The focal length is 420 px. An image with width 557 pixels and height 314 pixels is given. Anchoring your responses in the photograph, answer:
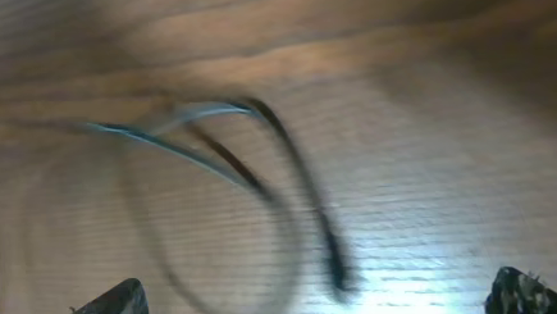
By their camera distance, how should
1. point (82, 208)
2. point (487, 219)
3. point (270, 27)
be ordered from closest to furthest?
point (487, 219), point (270, 27), point (82, 208)

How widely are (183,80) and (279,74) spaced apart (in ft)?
0.185

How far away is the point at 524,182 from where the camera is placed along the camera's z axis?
0.507 ft

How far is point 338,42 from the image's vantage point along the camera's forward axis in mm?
184

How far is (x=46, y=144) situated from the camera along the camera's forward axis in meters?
0.275

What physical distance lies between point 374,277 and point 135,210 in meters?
0.143

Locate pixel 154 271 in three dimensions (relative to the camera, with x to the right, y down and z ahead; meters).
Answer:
(-0.071, 0.066, 0.243)

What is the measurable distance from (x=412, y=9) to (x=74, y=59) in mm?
198

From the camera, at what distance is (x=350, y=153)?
0.186m

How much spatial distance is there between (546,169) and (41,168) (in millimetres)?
286

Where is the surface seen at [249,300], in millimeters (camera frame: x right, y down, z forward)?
(-15, 75, 216)

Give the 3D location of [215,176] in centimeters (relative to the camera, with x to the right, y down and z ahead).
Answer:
(-3.2, 1.0, 21.9)

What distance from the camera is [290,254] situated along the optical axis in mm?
203

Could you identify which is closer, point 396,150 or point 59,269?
point 396,150

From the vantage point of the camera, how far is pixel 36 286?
0.958 ft

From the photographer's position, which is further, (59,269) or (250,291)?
(59,269)

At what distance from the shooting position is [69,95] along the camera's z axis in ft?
0.860

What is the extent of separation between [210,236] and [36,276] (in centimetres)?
15.0

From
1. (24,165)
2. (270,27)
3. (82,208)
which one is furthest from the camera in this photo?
(24,165)

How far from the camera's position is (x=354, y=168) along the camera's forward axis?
185mm

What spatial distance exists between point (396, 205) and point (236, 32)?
113 mm

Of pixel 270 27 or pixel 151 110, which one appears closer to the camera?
pixel 270 27

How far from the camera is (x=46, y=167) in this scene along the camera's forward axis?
0.277m
